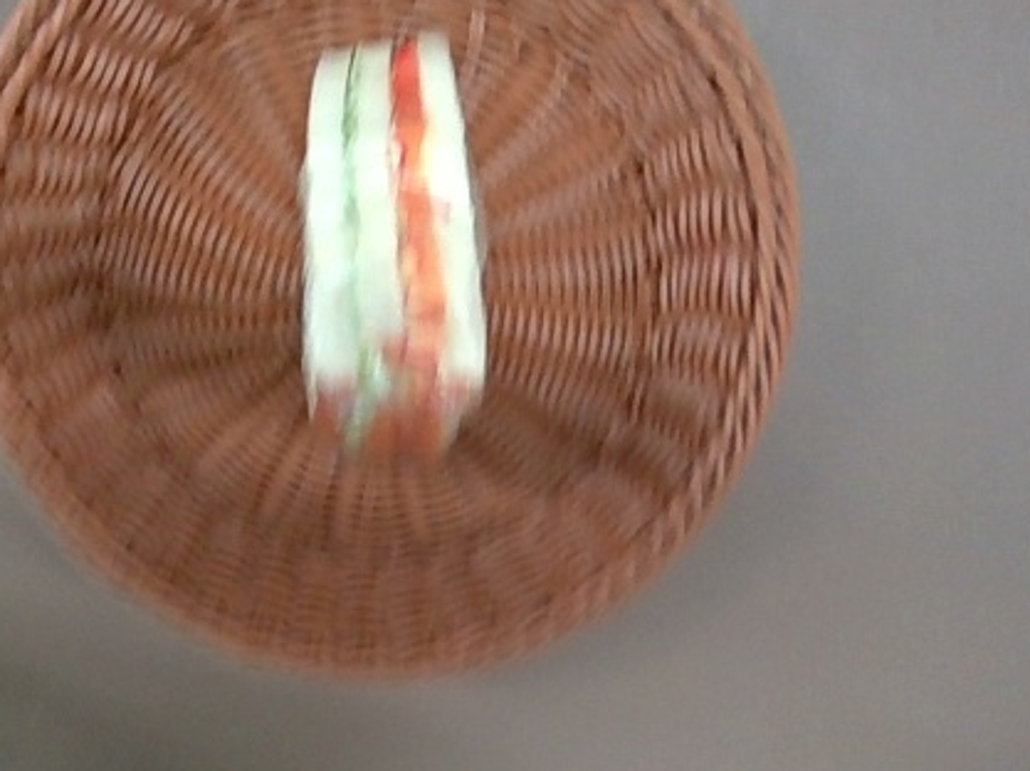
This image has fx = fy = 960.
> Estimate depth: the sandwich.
0.277 meters
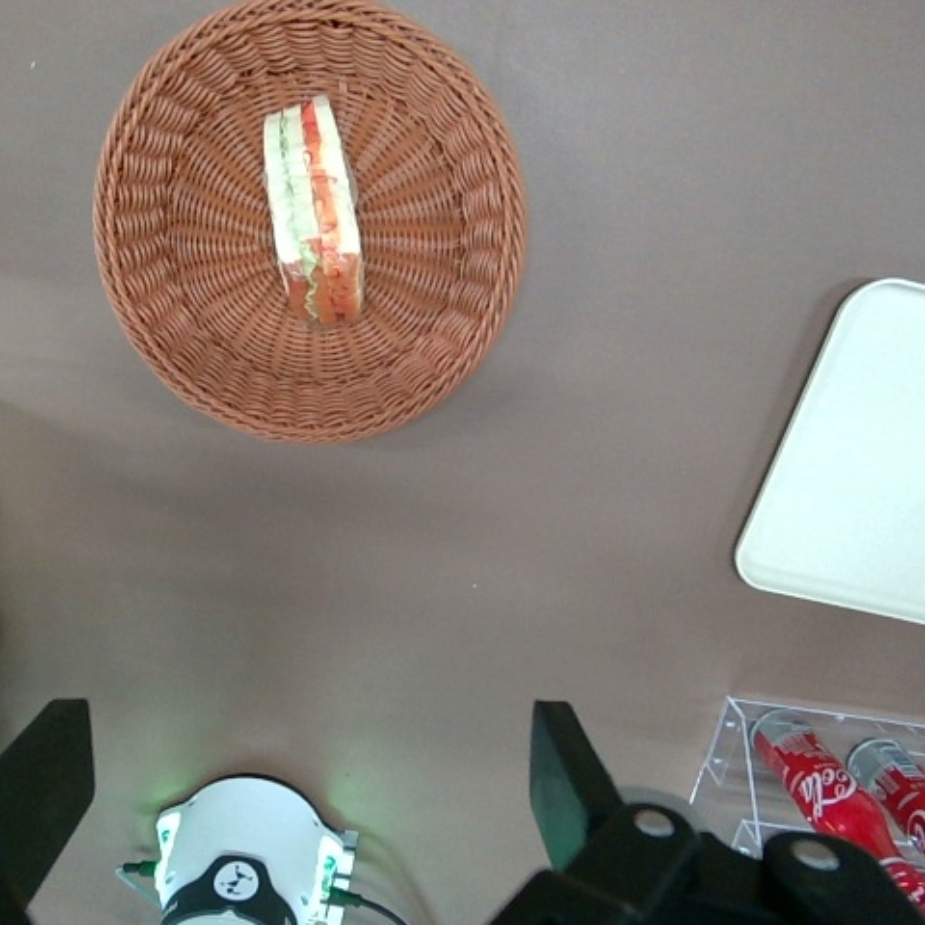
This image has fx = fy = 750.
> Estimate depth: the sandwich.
0.450 meters
